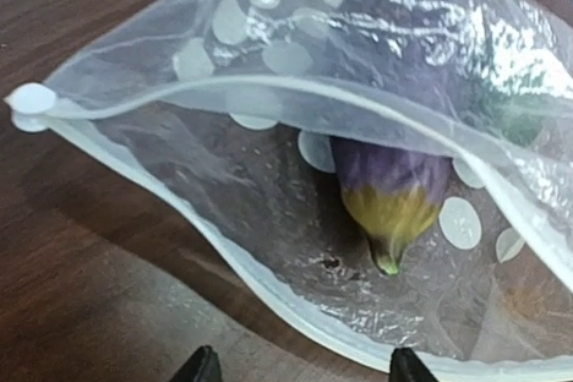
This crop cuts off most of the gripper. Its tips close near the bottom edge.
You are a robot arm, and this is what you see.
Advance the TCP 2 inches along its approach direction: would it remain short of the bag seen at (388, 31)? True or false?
true
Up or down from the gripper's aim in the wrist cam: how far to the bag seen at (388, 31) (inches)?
up: 2.6
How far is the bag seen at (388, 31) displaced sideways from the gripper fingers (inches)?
right: 1.4
